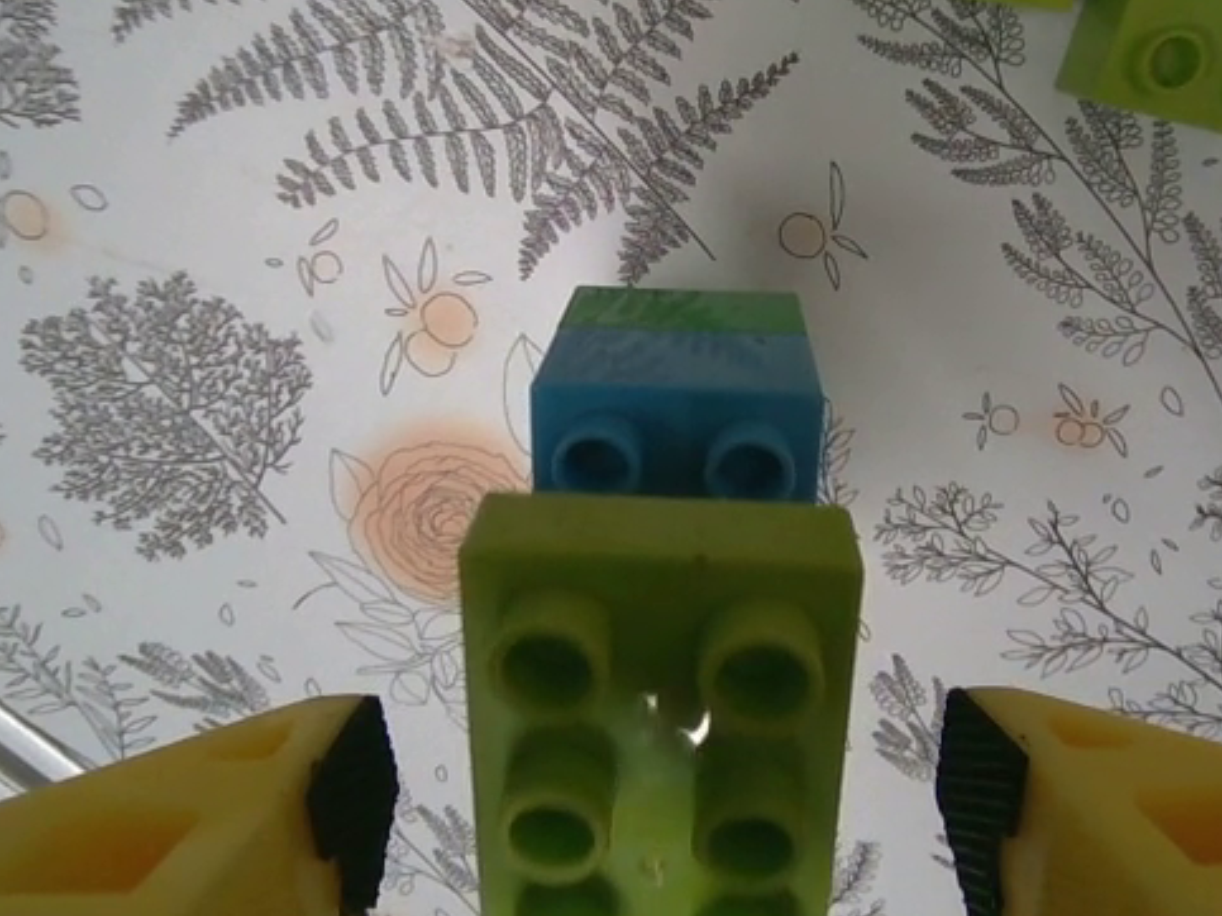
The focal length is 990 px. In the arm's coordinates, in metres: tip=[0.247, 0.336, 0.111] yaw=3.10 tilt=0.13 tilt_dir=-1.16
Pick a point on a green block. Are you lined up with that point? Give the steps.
Green block: pixel (661, 727)
Where the gripper would land: (667, 737)
Gap right in the image: about 0.000 m
Gap up in the image: about 0.005 m
Image right, in the arm's axes = (cos(yaw), sin(yaw)) = (cos(3.10), sin(3.10)) = (-0.999, 0.042)
Image up, in the arm's axes = (-sin(yaw), cos(yaw)) = (-0.042, -0.999)
Move = gap right * image right + gap up * image up = 0.000 * (-0.999, 0.042) + 0.005 * (-0.042, -0.999) = (0.000, -0.005) m
Target = tip + move = (0.247, 0.336) + (0.000, -0.005) = (0.247, 0.331) m
Distance to move = sqrt(0.000^2 + (-0.005)^2) = 0.005 m
Lined up (within 0.02 m)? 0.005 < 0.02, so yes
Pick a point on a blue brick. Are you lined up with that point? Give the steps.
Blue brick: pixel (679, 418)
Where the gripper would land: (667, 737)
Gap right in the image: about 0.001 m
Gap up in the image: about 0.023 m
Image right, in the arm's axes = (cos(yaw), sin(yaw)) = (cos(3.10), sin(3.10)) = (-0.999, 0.042)
Image up, in the arm's axes = (-sin(yaw), cos(yaw)) = (-0.042, -0.999)
Move = gap right * image right + gap up * image up = 0.001 * (-0.999, 0.042) + 0.023 * (-0.042, -0.999) = (-0.002, -0.023) m
Target = tip + move = (0.247, 0.336) + (-0.002, -0.023) = (0.245, 0.313) m
Distance to move = sqrt((-0.002)^2 + (-0.023)^2) = 0.023 m
Lined up (within 0.02 m)? 0.023 >= 0.02, so no
